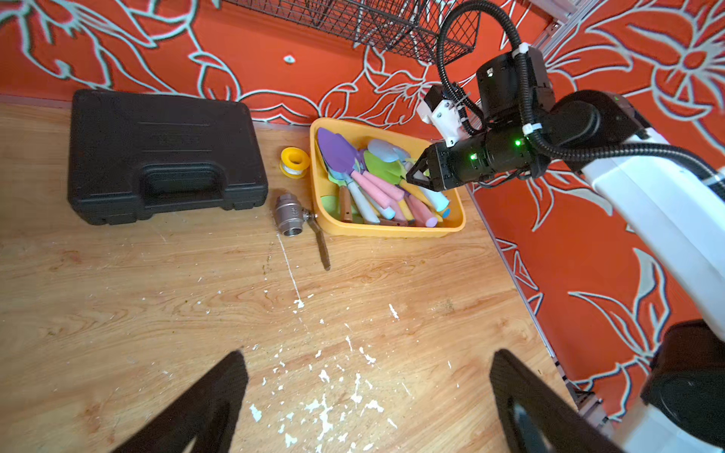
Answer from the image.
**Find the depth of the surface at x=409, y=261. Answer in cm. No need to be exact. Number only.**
55

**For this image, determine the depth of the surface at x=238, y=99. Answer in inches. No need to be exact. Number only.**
20

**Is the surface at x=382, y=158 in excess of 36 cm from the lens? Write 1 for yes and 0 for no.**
1

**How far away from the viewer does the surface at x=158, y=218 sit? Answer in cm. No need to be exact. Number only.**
39

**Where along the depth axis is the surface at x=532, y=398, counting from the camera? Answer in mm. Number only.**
69

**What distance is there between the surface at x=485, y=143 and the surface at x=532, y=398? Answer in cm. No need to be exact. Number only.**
33

